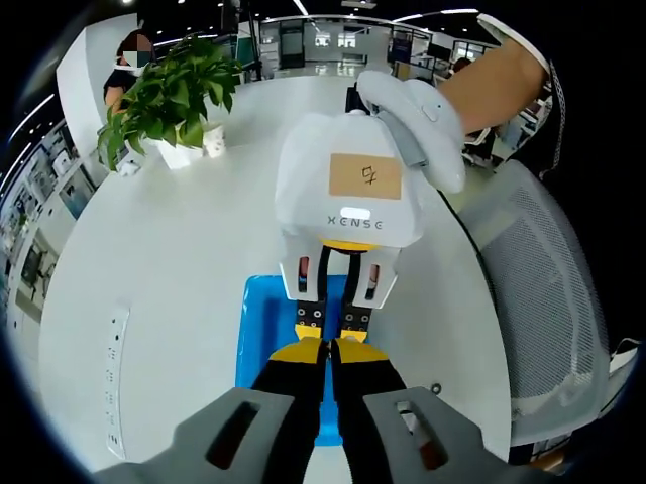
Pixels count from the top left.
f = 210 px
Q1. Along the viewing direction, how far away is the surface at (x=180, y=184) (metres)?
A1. That's 0.403 metres.

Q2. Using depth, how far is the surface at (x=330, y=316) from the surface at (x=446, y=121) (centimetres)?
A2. My estimate is 22.0 centimetres.

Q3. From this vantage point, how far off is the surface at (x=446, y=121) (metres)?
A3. 0.059 metres from the camera.

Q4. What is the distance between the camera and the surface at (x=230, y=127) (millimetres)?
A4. 587 millimetres.

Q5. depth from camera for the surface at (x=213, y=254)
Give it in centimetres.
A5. I'd estimate 28.9 centimetres.

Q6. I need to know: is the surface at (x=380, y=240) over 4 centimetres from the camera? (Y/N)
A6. Y

